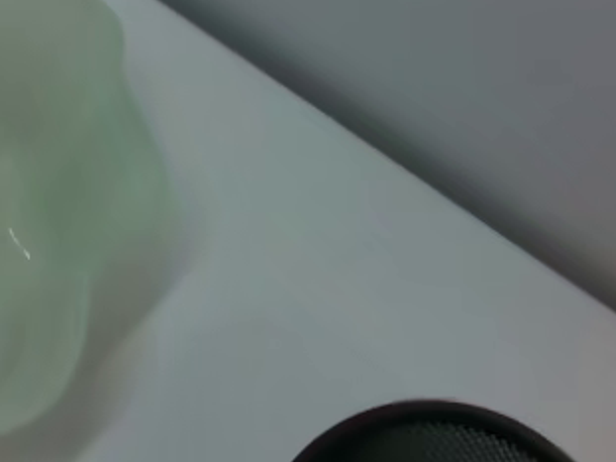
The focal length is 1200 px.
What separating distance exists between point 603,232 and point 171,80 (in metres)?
0.167

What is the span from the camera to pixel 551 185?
0.401 m

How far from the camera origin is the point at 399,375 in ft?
1.291

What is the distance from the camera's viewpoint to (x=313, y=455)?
269 mm

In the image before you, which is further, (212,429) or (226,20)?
(226,20)

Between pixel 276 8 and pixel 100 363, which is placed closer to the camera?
pixel 100 363

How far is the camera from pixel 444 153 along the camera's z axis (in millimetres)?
432

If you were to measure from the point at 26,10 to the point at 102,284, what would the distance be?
0.318 feet

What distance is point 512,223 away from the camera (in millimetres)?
433

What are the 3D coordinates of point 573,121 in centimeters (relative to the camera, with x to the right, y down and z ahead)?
(8.2, -3.4, 37.1)

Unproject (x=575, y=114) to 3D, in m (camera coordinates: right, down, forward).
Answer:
(0.082, -0.036, 0.368)

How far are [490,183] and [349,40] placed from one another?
7.1cm

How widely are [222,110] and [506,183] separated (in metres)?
0.107

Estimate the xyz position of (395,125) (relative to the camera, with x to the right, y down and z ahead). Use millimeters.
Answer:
(32, -39, 441)

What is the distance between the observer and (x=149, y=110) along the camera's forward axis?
44.2 cm

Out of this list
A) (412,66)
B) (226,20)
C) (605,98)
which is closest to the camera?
(605,98)

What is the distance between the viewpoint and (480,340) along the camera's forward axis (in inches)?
15.80

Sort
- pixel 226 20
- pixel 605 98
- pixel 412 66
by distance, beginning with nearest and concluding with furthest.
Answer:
pixel 605 98
pixel 412 66
pixel 226 20

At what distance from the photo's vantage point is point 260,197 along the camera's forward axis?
0.425m

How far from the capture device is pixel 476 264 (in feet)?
1.363

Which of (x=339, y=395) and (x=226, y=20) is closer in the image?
(x=339, y=395)

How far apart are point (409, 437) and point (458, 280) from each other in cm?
13.9

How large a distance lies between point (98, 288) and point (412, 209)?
11.4 cm
